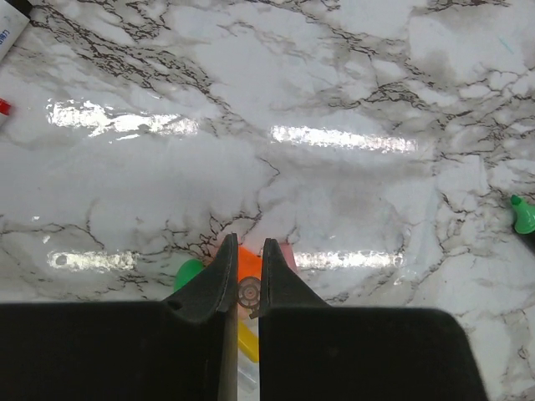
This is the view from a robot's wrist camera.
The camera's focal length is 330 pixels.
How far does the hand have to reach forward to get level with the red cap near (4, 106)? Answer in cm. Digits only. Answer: 5.5
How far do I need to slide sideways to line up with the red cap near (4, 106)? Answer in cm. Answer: left by 12.1
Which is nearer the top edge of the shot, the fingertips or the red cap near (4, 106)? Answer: the red cap near (4, 106)
